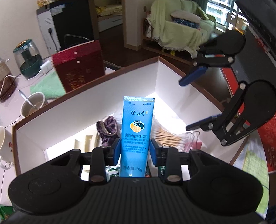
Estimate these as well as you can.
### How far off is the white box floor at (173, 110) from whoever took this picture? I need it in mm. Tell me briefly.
323 mm or so.

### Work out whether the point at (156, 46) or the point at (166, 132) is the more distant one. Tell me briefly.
The point at (156, 46) is more distant.

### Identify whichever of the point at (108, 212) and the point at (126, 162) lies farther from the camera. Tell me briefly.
I think the point at (126, 162).

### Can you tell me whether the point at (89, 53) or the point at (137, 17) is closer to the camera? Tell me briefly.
The point at (89, 53) is in front.

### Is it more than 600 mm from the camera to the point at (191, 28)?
Yes

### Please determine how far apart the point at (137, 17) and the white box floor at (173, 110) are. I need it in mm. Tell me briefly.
Close to 1808 mm.

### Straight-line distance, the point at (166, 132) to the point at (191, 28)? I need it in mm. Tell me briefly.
roughly 1640 mm

